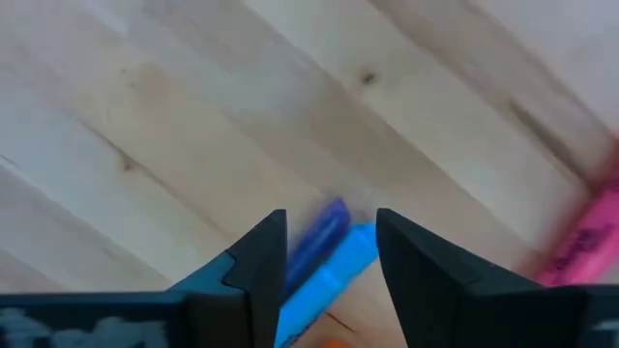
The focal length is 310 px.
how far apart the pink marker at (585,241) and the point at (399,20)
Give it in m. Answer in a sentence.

The Euclidean distance from the pink marker at (585,241) to the point at (399,20) measures 0.137 m.

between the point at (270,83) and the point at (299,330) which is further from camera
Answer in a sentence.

In this photo, of the point at (270,83) and the point at (299,330), the more distant one is the point at (299,330).

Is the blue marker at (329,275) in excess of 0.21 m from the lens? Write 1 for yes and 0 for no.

0

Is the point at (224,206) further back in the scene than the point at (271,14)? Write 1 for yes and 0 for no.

1

